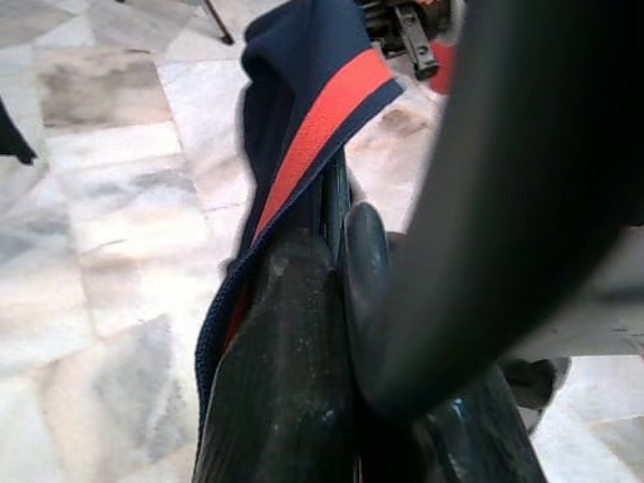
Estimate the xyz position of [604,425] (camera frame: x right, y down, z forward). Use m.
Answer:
(0.503, 0.328, 0.938)

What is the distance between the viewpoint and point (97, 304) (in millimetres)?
921

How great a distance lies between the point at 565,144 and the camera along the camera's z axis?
6.1 cm

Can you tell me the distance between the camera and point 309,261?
0.080 m

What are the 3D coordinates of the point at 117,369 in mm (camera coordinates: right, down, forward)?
(-351, 219, 867)

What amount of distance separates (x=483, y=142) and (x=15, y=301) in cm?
103.8

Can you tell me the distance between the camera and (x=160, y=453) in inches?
31.91

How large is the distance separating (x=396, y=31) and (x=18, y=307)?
0.901 meters

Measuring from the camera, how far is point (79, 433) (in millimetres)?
814

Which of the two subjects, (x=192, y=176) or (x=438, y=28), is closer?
(x=438, y=28)

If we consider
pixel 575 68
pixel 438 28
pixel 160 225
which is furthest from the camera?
pixel 160 225

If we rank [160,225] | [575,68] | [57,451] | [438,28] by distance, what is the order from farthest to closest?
[160,225] > [57,451] > [438,28] > [575,68]

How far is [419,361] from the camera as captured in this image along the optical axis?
2.81 inches

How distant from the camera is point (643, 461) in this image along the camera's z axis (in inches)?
35.88

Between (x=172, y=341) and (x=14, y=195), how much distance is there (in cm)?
48.9

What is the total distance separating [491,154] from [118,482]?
0.883m

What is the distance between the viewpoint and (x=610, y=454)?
91.4 centimetres

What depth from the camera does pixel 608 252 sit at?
72 mm

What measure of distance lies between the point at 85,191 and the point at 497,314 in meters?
1.115

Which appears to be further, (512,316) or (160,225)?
(160,225)

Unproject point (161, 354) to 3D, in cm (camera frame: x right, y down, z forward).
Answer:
(-28.0, 19.6, 88.4)

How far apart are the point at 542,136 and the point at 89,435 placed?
2.997 feet

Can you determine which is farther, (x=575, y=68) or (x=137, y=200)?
(x=137, y=200)
